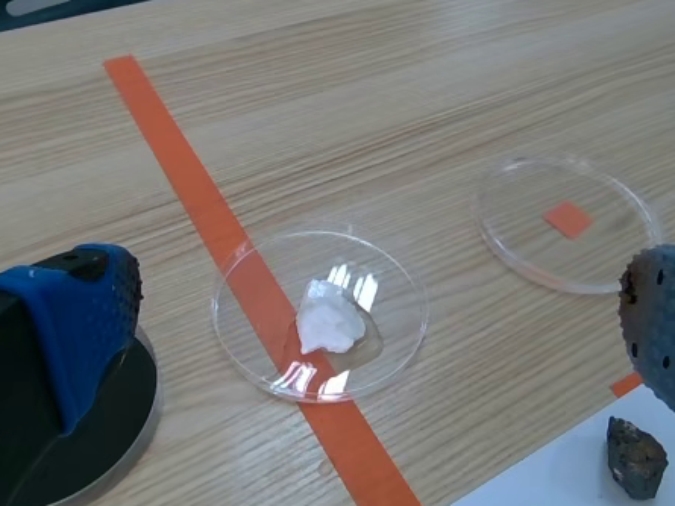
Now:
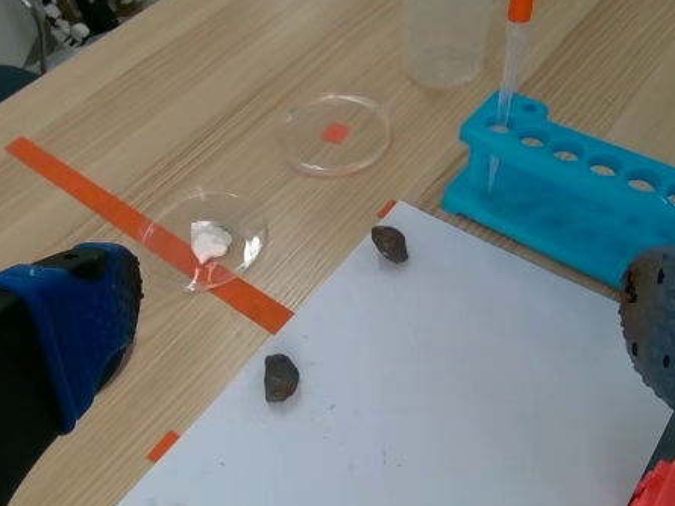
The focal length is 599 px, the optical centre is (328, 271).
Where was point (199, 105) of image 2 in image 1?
[378, 102]
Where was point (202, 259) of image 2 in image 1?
[306, 347]
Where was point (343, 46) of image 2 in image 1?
[603, 96]
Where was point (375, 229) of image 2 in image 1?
[621, 428]
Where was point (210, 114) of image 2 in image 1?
[389, 120]
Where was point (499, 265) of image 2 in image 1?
out of view
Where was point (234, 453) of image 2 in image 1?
out of view
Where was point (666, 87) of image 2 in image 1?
out of view
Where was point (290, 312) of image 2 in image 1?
out of view
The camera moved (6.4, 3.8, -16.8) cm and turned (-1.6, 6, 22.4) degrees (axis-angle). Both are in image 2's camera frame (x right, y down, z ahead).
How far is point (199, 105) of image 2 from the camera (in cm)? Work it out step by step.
In image 1: (378, 102)
Lens distortion: small
Without the rotation = (378, 102) rotated by (1.6, -6, -22.4) degrees = (245, 90)
Shift in x = 245 - 199 = 46 px
Pixels from centre = 245 - 328 = -83 px
Depth = (focal length * move right - pixels from centre * move ahead) / shift = (599 * 6.4 - (-83) * (-16.8)) / 46 = (3833.6 - 1394.4) / 46 = 2439.2 / 46 = 53.0 cm
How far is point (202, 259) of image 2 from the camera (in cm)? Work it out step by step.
In image 1: (306, 347)
Lens distortion: small
Without the rotation = (306, 347) rotated by (1.6, -6, -22.4) degrees = (272, 346)
Shift in y = 346 - 259 = 87 px
Pixels from centre = 346 - 271 = 75 px
Depth = (focal length * move down - pixels from centre * move ahead) / shift = (599 * 3.8 - 75 * (-16.8)) / 87 = (2276.2 - (-1260)) / 87 = 3536.2 / 87 = 40.6 cm
